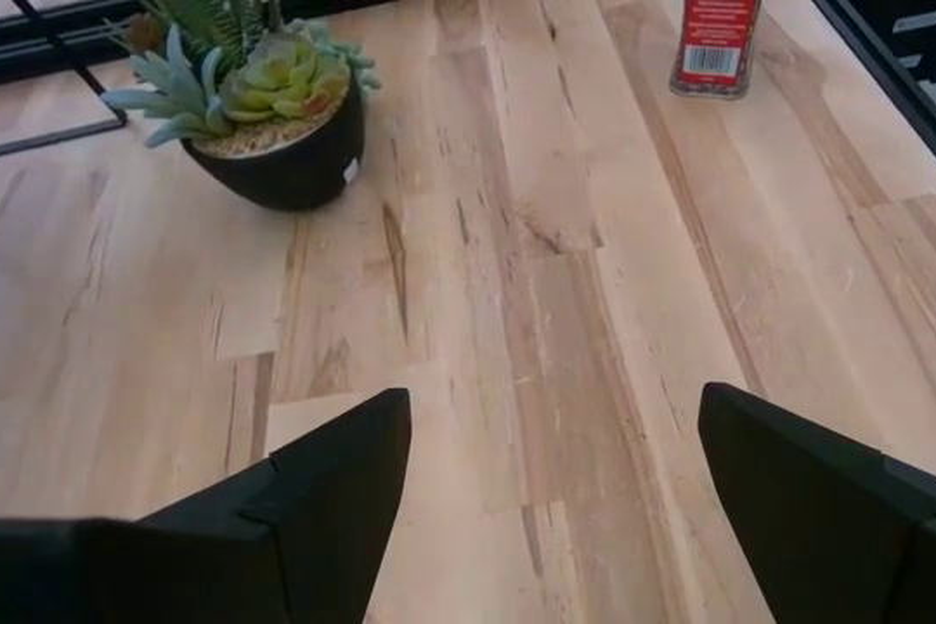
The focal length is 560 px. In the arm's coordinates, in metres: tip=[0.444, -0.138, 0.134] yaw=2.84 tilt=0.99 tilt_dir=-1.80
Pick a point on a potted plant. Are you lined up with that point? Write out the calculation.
Potted plant: at (255, 96)
Spot straight below the gripper: (577, 570)
Error right in the picture ≈ -0.144 m
Error up in the picture ≈ 0.207 m
Picture right, in the arm's axes = (cos(yaw), sin(yaw)) = (cos(2.84), sin(2.84)) = (-0.955, 0.297)
Picture up, in the arm's axes = (-sin(yaw), cos(yaw)) = (-0.297, -0.955)
Move = error right × picture right + error up × picture up = -0.144 × (-0.955, 0.297) + 0.207 × (-0.297, -0.955) = (0.076, -0.240) m
Goal = tip + move = (0.444, -0.138) + (0.076, -0.240) = (0.520, -0.378) m
Distance to move = √(0.076² + (-0.240)²) = 0.252 m
Lined up (within 0.02 m)? 0.252 ≥ 0.02, so no
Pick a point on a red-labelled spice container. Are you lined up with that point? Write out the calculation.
Red-labelled spice container: at (718, 25)
Spot straight below the gripper: (577, 570)
Error right in the picture ≈ 0.100 m
Error up in the picture ≈ 0.269 m
Picture right, in the arm's axes = (cos(yaw), sin(yaw)) = (cos(2.84), sin(2.84)) = (-0.955, 0.297)
Picture up, in the arm's axes = (-sin(yaw), cos(yaw)) = (-0.297, -0.955)
Move = error right × picture right + error up × picture up = 0.100 × (-0.955, 0.297) + 0.269 × (-0.297, -0.955) = (-0.175, -0.227) m
Goal = tip + move = (0.444, -0.138) + (-0.175, -0.227) = (0.269, -0.365) m
Distance to move = √((-0.175)² + (-0.227)²) = 0.287 m
Lined up (within 0.02 m)? 0.287 ≥ 0.02, so no
